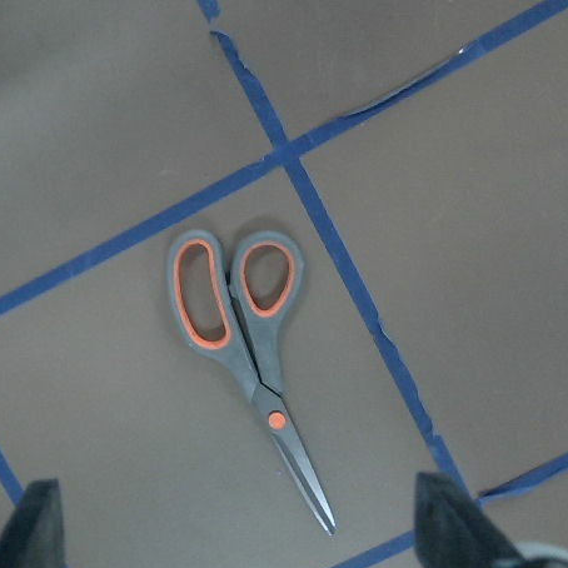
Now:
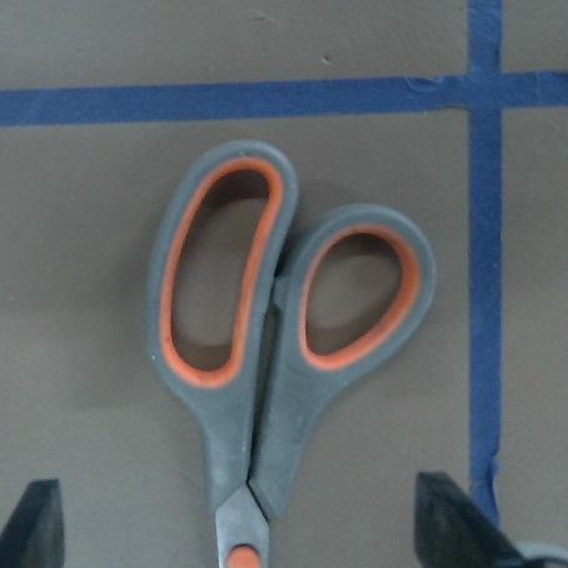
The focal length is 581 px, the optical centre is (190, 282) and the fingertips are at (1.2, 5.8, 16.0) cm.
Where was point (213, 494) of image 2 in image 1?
[247, 394]
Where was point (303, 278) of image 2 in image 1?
[239, 280]
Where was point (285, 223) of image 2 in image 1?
[219, 261]
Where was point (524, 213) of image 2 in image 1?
[334, 198]
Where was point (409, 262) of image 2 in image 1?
[286, 250]
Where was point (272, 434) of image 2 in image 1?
[260, 355]
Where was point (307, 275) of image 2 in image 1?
[241, 278]
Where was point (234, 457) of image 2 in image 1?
[248, 373]
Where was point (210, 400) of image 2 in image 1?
[224, 352]
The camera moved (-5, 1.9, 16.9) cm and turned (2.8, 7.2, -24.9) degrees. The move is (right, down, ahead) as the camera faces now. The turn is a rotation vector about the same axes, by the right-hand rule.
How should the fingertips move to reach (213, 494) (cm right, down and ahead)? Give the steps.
In image 1: (247, 394)
Lens distortion: small
Corrected for the turn = (247, 394) rotated by (-2.8, -7.2, 24.9) degrees = (117, 421)
Disparity in x = 117 - 213 = -96 px
Pixels from centre = 117 - 190 = -73 px
Depth = (focal length * move right - pixels from centre * move ahead) / disparity = (581 * (-5) - (-73) * 16.9) / (-96) = (-2905 - (-1233.7)) / (-96) = -1671.3 / (-96) = 17.4 cm
Right of the camera = (x - centre x) * depth / focal length = (213 - 190) * 17.4 / 581 = 0.7 cm
Down from the camera = (y - centre y) * depth / focal length = (494 - 282) * 17.4 / 581 = 6.3 cm
From the fingertips = (right, down, depth) - fingertips = (0.7, 6.3, 17.4) - (1.2, 5.8, 16.0) = (-0.5, 0.5, 1.4) cm
Is that point where the fingertips would close? maybe
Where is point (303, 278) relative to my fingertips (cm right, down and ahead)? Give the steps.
In image 1: (239, 280)
Lens distortion: small
Corrected for the turn = (239, 280) rotated by (-2.8, -7.2, 24.9) degrees = (158, 313)
Disparity in x = 158 - 303 = -145 px
Pixels from centre = 158 - 190 = -32 px
Depth = (focal length * move right - pixels from centre * move ahead) / disparity = (581 * (-5) - (-32) * 16.9) / (-145) = (-2905 - (-540.8)) / (-145) = -2364.2 / (-145) = 16.3 cm
Right of the camera = (x - centre x) * depth / focal length = (303 - 190) * 16.3 / 581 = 3.2 cm
Down from the camera = (y - centre y) * depth / focal length = (278 - 282) * 16.3 / 581 = -0.1 cm
From the fingertips = (right, down, depth) - fingertips = (3.2, -0.1, 16.3) - (1.2, 5.8, 16.0) = (2.0, -5.9, 0.3) cm
Is that point where the fingertips would close? no
